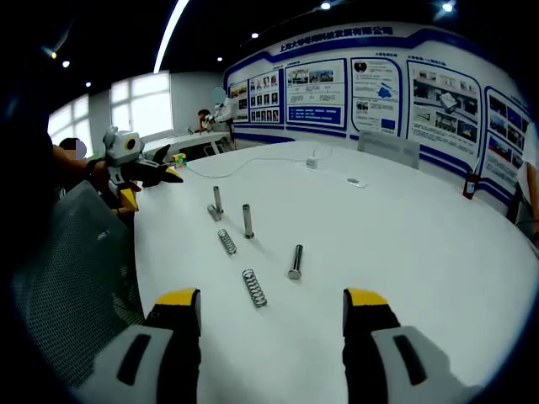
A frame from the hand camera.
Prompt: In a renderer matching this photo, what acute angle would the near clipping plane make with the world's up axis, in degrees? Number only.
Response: 28

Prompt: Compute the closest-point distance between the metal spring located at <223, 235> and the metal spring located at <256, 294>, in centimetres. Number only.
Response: 4.3

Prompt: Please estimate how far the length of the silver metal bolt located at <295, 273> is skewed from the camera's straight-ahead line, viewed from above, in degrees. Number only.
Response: 11

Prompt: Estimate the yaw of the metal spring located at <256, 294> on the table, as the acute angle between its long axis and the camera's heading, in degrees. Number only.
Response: 21

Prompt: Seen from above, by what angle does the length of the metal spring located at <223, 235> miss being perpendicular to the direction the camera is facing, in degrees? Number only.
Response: 57

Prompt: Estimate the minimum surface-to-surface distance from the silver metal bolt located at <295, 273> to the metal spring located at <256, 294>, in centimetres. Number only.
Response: 4.0

